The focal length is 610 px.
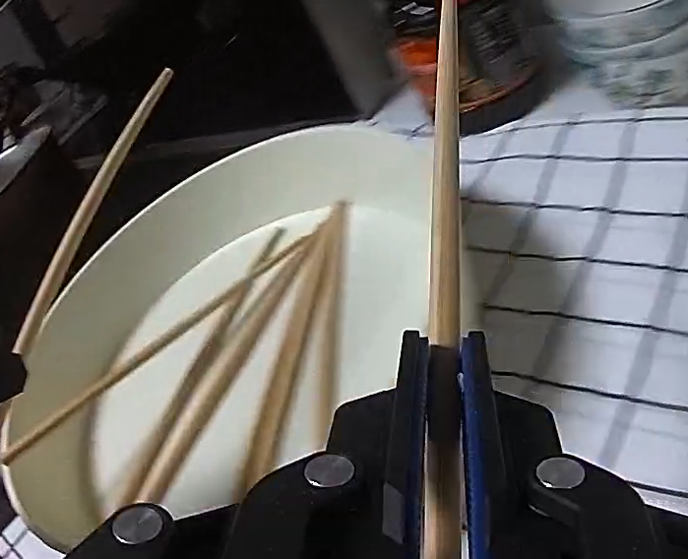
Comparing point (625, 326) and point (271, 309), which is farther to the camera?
point (271, 309)

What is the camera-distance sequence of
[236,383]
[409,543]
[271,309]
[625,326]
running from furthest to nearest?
[271,309]
[236,383]
[625,326]
[409,543]

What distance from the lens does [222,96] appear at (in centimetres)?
63.0

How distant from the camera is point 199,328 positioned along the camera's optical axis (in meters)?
0.391

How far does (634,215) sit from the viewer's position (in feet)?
1.020

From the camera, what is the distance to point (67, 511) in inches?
11.59

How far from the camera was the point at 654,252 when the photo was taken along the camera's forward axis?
0.944ft

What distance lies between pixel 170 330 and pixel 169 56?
0.367 meters

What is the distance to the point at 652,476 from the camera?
0.698 ft

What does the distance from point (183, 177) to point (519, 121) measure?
0.404 metres

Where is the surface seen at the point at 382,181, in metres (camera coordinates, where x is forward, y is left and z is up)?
(0.362, -0.023, 0.059)

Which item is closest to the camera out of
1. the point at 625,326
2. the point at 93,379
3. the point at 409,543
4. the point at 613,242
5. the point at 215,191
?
the point at 409,543

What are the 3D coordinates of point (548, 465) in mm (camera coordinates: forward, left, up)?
(77, -27, -26)

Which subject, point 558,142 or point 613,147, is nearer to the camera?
point 613,147

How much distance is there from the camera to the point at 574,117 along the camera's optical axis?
38.0 centimetres

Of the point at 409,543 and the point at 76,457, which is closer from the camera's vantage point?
the point at 409,543

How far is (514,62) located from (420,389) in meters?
0.376

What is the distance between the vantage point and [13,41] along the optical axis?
80.7 cm

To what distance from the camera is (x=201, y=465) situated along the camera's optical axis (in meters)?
0.303

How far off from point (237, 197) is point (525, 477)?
374 mm

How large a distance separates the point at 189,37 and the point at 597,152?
17.10 inches

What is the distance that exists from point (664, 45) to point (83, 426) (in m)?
0.438

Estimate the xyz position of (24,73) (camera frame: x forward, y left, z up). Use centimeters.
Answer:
(86.3, 54.3, 31.8)
